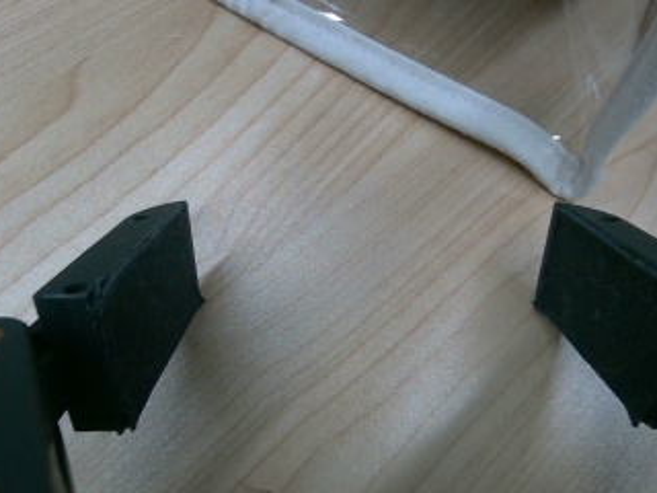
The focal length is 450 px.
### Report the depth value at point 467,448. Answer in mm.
93 mm

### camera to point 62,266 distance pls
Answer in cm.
10.9 cm

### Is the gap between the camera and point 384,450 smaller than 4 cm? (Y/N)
N

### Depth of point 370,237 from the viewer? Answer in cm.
11.1 cm

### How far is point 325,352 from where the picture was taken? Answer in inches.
4.0 in

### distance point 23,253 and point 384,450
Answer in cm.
9.7 cm

